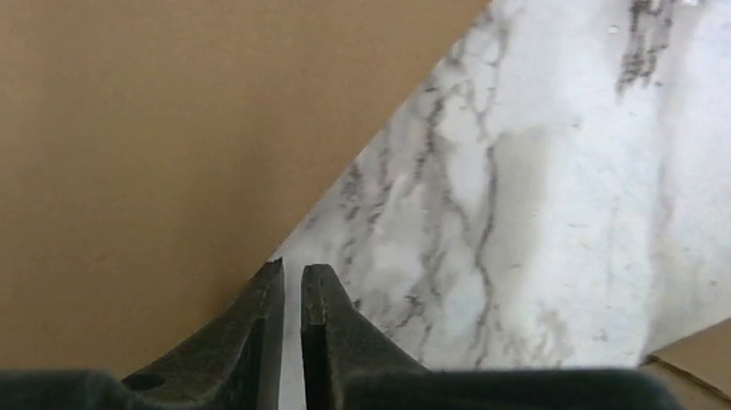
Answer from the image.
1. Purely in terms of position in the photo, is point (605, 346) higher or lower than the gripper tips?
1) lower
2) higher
1) lower
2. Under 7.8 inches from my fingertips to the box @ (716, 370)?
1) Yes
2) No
1) Yes
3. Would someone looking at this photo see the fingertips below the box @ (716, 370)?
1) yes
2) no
2) no
